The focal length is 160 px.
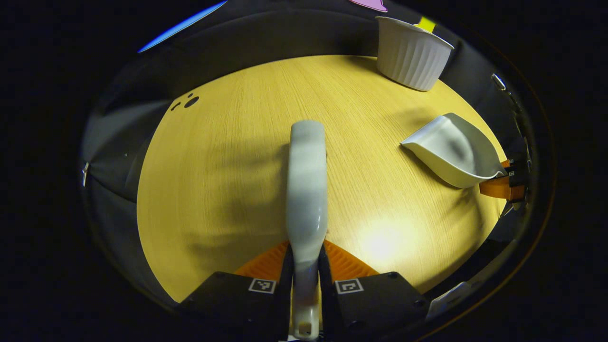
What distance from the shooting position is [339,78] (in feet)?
0.901

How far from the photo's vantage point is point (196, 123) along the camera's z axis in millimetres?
249

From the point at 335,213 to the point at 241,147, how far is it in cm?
17.2

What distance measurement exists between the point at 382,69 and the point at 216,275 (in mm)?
520

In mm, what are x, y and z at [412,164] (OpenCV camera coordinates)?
(164, -18, 187)

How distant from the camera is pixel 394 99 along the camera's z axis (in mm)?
243

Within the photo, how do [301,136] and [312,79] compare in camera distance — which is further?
[312,79]

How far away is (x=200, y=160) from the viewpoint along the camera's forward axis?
21.1 centimetres

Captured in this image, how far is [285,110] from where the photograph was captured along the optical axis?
0.783 feet

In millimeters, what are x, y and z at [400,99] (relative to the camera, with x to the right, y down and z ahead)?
(211, -188, 243)

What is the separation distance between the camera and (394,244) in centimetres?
14.7

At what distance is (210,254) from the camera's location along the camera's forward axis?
0.499 ft

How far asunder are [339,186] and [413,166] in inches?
4.98

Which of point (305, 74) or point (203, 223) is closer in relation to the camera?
point (203, 223)

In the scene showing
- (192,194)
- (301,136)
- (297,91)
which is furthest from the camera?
(297,91)

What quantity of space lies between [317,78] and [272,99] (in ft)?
0.409

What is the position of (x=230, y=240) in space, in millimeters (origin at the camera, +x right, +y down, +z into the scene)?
(-93, 94, 162)

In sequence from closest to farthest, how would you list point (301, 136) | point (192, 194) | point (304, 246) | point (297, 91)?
point (304, 246) → point (301, 136) → point (192, 194) → point (297, 91)

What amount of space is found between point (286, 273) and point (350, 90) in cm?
33.9

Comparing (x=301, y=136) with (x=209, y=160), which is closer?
(x=301, y=136)

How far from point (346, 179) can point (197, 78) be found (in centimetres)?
53.6

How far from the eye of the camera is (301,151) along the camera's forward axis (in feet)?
0.416

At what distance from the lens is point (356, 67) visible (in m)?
0.300
